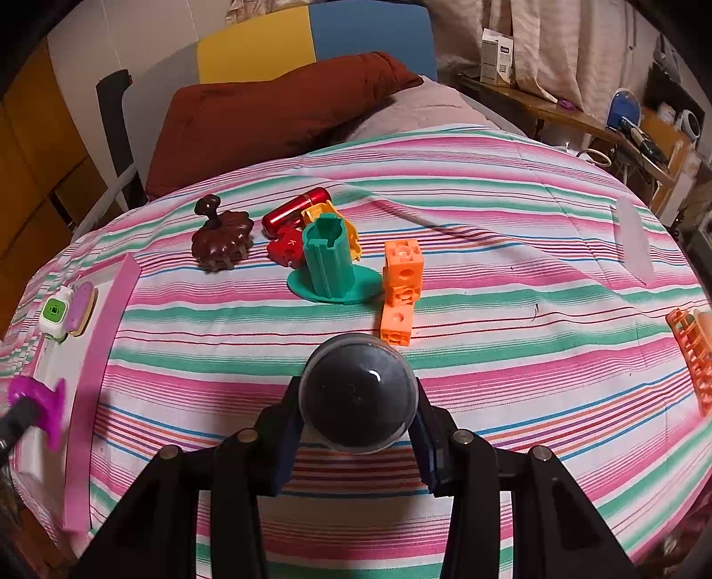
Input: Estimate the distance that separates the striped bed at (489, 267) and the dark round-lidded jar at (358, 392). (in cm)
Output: 17.2
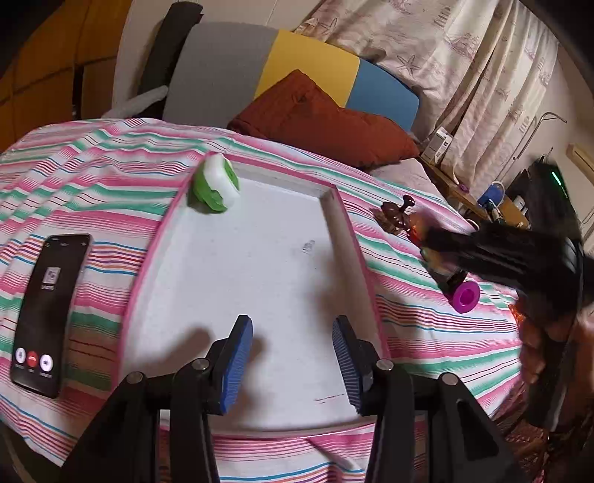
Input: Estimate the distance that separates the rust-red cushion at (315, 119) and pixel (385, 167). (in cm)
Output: 30.8
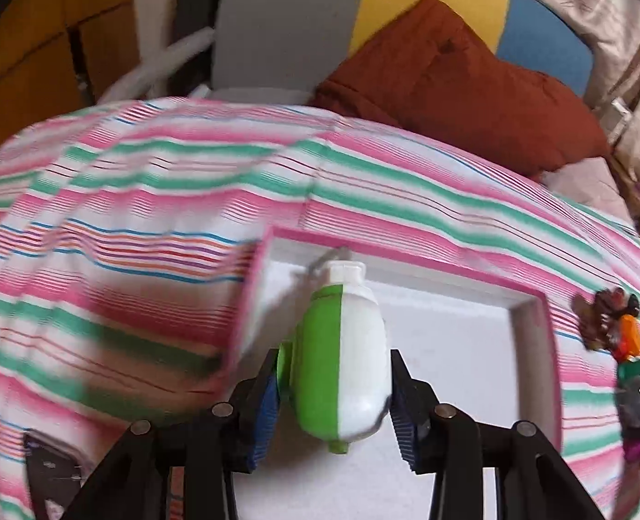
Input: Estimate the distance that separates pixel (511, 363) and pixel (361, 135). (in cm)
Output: 22.5
